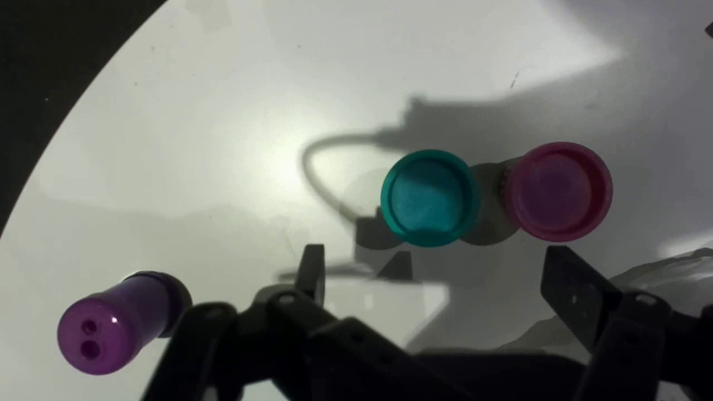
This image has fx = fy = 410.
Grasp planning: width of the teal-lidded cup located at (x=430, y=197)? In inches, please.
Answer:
2.0in
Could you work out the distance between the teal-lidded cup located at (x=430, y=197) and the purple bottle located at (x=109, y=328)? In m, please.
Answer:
0.191m
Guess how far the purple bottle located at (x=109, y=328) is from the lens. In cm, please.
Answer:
22.7cm
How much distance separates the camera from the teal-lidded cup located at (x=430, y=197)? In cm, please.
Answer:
21.5cm
